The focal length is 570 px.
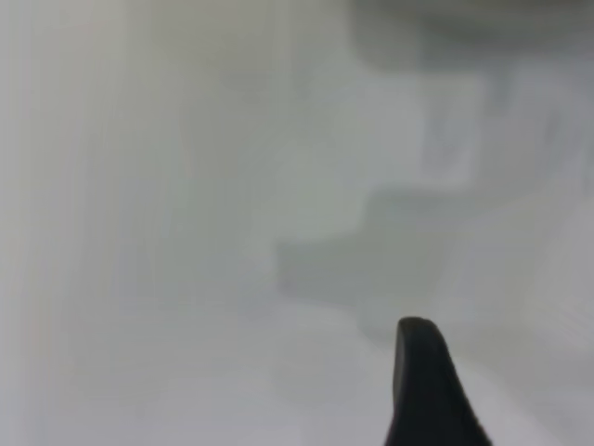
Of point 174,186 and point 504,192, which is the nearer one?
point 504,192

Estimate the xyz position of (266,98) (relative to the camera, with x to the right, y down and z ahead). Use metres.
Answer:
(-0.012, -0.044, 0.191)

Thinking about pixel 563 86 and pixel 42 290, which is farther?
pixel 42 290

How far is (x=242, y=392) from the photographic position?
23.4 cm

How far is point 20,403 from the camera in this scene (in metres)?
0.272

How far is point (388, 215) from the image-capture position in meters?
0.193

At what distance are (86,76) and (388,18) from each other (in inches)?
4.34

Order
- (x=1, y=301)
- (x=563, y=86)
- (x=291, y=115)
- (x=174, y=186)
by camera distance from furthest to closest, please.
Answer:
(x=1, y=301)
(x=174, y=186)
(x=291, y=115)
(x=563, y=86)

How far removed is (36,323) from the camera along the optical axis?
25.3 cm

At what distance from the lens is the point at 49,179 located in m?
0.226

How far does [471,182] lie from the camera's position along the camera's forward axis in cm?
18.2

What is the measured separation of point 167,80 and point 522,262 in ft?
0.442

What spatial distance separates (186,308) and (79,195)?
0.200 ft

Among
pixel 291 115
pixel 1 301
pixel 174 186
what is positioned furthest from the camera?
pixel 1 301

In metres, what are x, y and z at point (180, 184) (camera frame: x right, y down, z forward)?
(-0.045, -0.017, 0.210)

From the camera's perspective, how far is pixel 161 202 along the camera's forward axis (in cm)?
21.6

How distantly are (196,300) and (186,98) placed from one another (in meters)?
0.079

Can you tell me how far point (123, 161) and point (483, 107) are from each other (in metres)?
0.129

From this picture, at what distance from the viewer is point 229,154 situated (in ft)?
0.660

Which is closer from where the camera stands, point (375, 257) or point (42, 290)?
point (375, 257)

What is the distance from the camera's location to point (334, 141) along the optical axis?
18.9 centimetres

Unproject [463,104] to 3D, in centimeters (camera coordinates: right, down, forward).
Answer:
(4.9, -3.8, 17.5)
